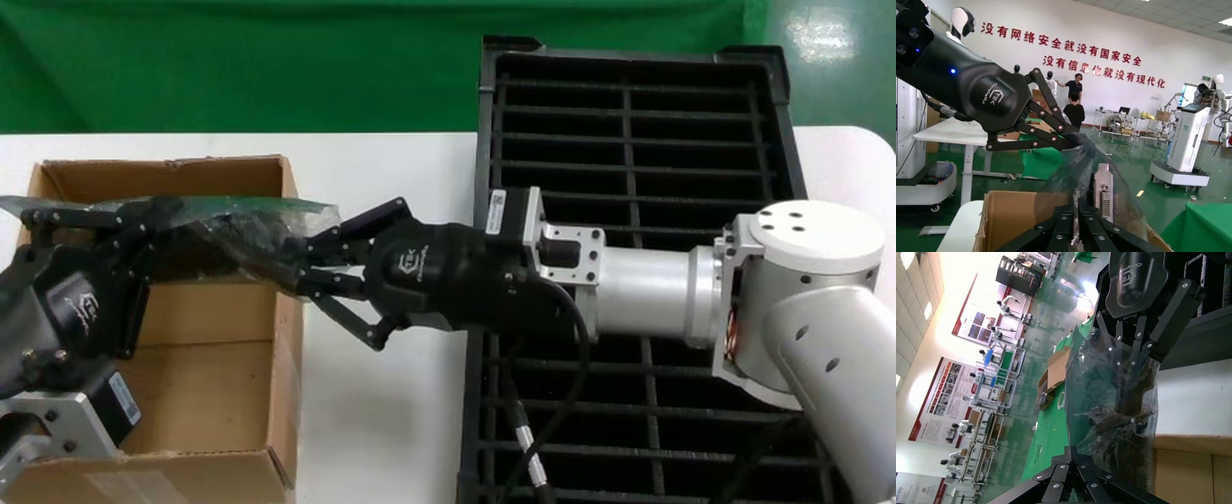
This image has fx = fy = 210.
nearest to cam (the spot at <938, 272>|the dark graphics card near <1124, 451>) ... the dark graphics card near <1124, 451>
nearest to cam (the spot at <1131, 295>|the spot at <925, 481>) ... the spot at <1131, 295>
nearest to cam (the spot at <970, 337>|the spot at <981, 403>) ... the spot at <981, 403>
